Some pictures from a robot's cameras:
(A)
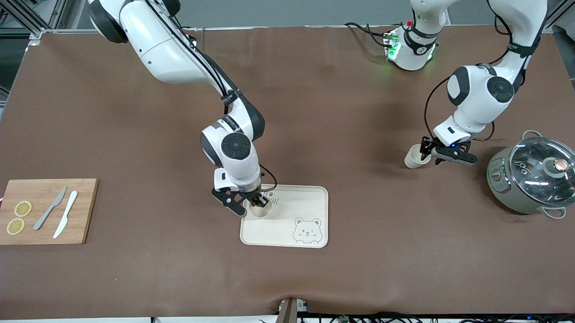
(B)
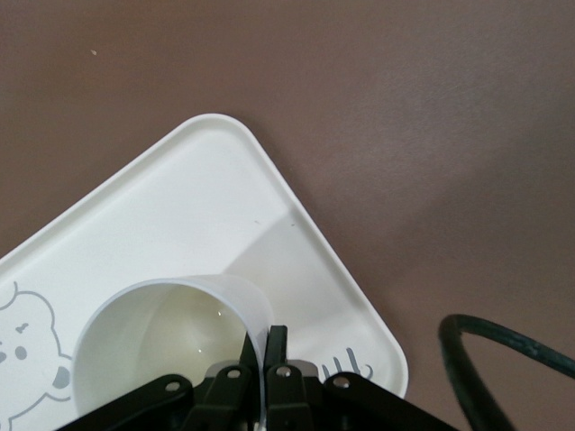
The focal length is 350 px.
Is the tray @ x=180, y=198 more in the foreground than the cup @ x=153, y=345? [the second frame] No.
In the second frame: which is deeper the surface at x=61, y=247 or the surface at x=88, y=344 The surface at x=61, y=247.
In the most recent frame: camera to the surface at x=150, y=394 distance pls 105mm.
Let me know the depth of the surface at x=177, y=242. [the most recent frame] 233mm.
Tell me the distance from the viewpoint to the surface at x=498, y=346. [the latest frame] 213mm.
